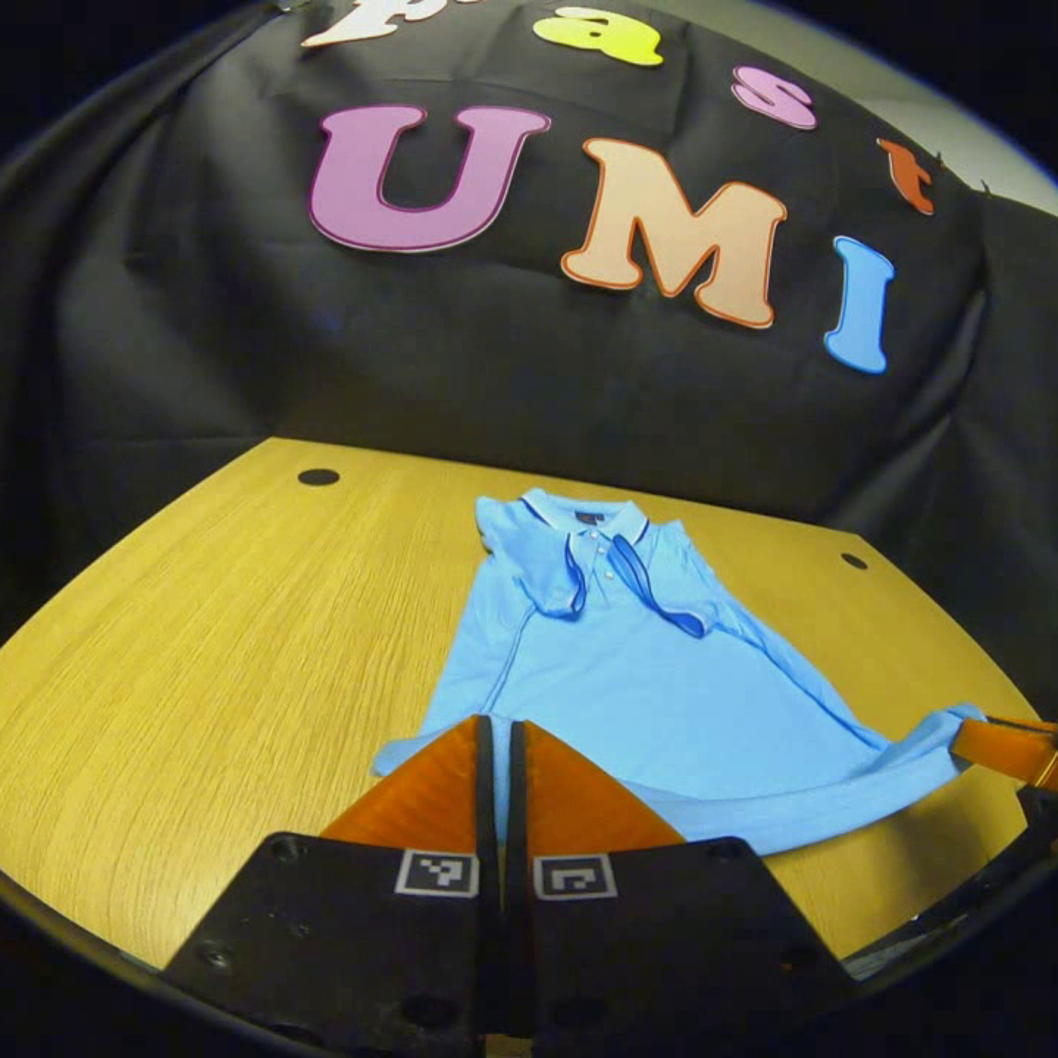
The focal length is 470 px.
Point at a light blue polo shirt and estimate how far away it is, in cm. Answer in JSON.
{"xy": [610, 648], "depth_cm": 35.2}
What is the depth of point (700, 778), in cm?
24.3
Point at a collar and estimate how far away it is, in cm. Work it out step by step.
Pixel: (565, 509)
Edge pixels: (526, 506), (647, 524)
Apparent size = sqrt((647 - 526)^2 + (524 - 506)^2) = 122 px
Actual size ≈ 14.8 cm
Depth = focal length * actual size / apparent size = 470 * 14.8 / 122 = 57.0 cm
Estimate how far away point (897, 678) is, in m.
0.338
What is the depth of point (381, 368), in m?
0.590
